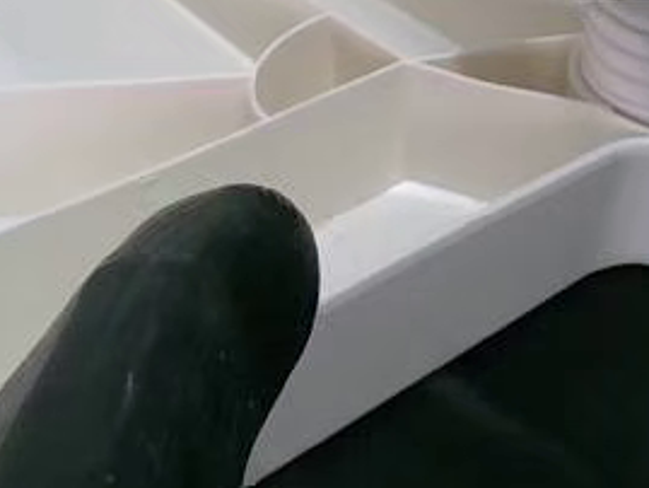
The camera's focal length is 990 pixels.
**Tell me the distance between the camera and the spot at (295,300). Roughly is fine.**
4 inches

**The spot at (570,39) is less than 20 inches from camera, true?
(A) No
(B) Yes**
B

**Report the depth value at the spot at (507,390).
(A) 7 inches
(B) 10 inches
(C) 15 inches**
A

**Range to the spot at (358,204)?
(A) 8 inches
(B) 3 inches
(C) 13 inches
(D) 5 inches**
A

**Straight-line distance, the spot at (295,300) to the spot at (507,390)?
(A) 4 inches
(B) 2 inches**
A

**Give me the range from the camera to the spot at (404,97).
(A) 8 inches
(B) 14 inches**
A

**How far away does the spot at (628,308) sit from the point where this was shot?
(A) 13 inches
(B) 36 inches
(C) 22 inches
(D) 8 inches**
D

**Are the camera and the spot at (481,484) more than 5 inches apart?
(A) No
(B) Yes**
B

